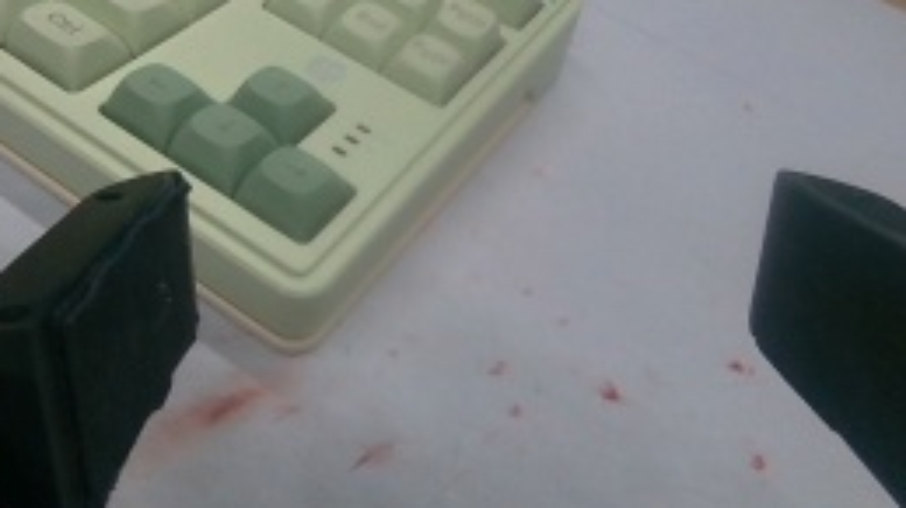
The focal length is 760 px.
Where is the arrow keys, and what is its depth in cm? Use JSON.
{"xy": [225, 141], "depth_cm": 16.1}
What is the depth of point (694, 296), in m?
0.209
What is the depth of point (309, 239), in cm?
15.9
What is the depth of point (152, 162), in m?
0.162
